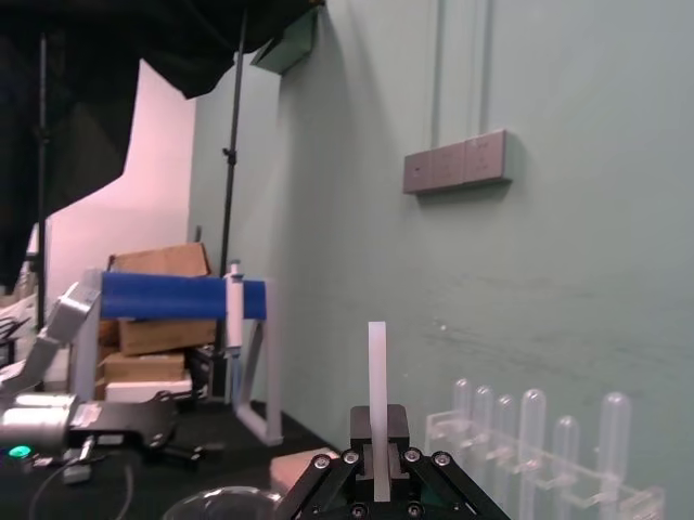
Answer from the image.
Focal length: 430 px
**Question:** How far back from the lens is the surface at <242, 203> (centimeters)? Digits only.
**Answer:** 192.0

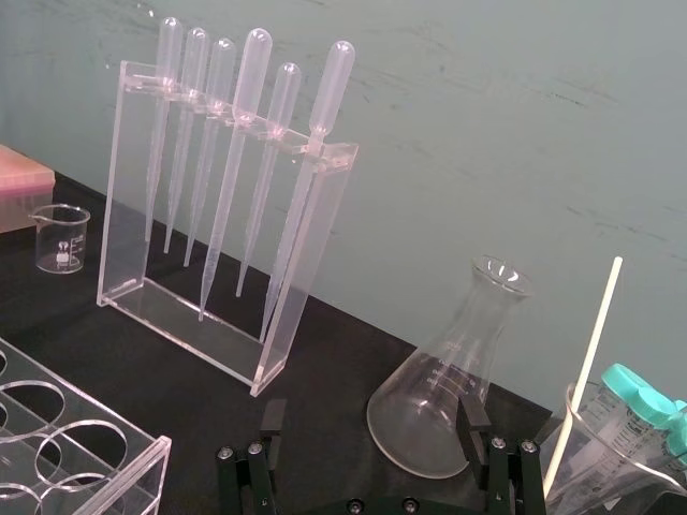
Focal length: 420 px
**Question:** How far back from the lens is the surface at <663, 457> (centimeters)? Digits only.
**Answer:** 23.7

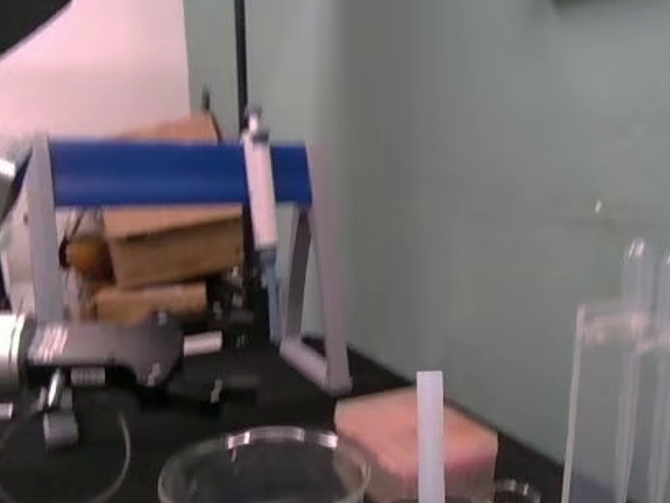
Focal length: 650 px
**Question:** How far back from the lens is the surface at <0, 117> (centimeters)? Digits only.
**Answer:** 240.6

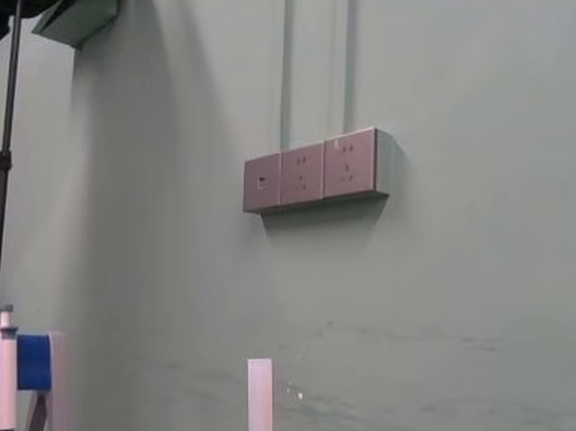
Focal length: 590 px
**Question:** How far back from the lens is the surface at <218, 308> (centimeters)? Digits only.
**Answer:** 106.1

